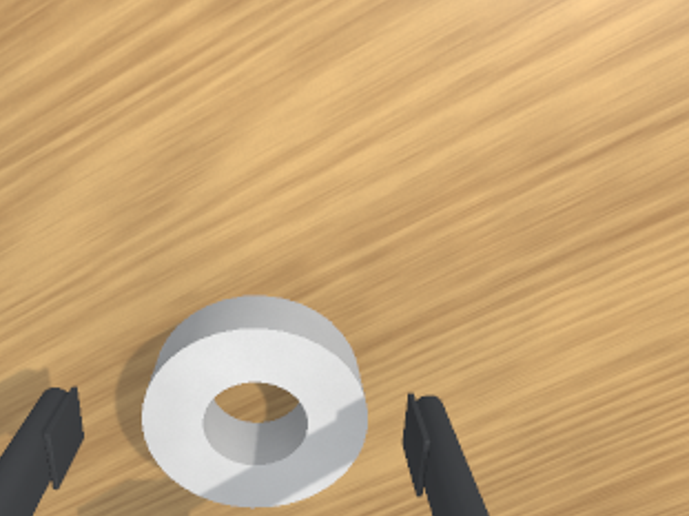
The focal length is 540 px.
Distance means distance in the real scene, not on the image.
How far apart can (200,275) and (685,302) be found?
0.155 m

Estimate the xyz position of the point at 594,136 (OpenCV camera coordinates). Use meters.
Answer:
(0.069, -0.035, 0.158)

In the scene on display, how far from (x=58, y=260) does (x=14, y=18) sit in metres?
0.068

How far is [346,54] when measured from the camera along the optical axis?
0.459 ft

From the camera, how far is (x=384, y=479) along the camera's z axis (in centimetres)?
20.5

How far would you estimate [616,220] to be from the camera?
0.171 meters

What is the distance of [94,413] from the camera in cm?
17.9

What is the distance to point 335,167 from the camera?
153 mm

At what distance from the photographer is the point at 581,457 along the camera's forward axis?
21.1 centimetres

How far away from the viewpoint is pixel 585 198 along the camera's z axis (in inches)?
6.55

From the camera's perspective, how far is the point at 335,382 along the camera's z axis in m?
0.161

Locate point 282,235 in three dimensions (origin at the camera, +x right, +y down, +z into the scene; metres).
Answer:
(-0.019, -0.007, 0.160)

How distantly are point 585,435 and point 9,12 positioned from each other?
0.740ft

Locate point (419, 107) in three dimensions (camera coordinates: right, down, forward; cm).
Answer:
(2.0, -4.1, 14.8)

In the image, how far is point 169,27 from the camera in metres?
0.131
